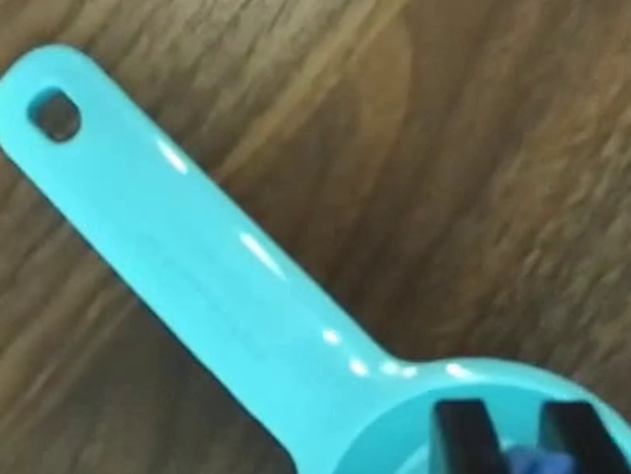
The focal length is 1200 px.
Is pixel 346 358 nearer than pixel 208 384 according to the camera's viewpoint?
Yes

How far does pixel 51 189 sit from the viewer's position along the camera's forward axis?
0.700 feet

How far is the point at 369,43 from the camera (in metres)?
0.22

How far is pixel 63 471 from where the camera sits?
22.7 centimetres

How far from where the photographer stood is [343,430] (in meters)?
0.20

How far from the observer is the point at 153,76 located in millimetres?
220

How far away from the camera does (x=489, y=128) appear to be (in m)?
0.23

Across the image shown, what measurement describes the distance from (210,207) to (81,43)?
3.9 cm

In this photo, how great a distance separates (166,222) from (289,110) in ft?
0.11

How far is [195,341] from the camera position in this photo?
0.21 metres

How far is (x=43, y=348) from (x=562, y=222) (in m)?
0.10

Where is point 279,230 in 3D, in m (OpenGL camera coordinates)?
(-0.007, 0.001, -0.225)

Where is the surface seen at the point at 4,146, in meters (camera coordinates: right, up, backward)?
(-0.056, 0.016, -0.216)

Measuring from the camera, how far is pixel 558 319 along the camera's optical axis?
228mm

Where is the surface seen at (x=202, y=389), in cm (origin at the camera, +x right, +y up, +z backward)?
(-2.1, -2.9, -22.6)

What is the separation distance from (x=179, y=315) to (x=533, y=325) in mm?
68

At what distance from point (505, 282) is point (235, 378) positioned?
5.7cm

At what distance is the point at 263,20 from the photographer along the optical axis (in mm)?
221

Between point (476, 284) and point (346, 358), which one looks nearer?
point (346, 358)
